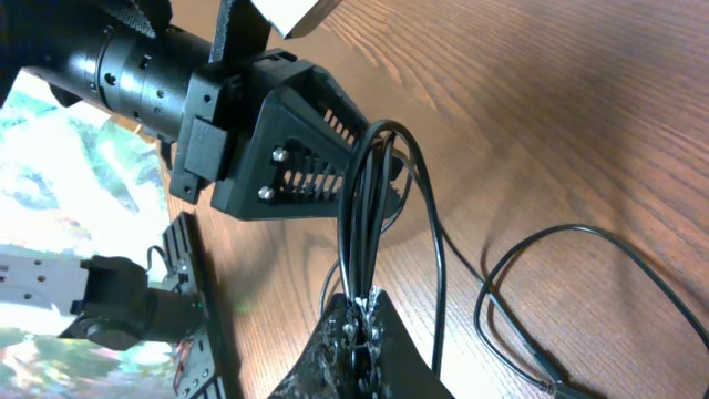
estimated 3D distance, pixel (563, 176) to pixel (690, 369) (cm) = 15.0
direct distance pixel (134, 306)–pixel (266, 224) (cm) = 18.2
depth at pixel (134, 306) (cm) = 39.5
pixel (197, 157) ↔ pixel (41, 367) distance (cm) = 145.5
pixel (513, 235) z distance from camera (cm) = 30.5
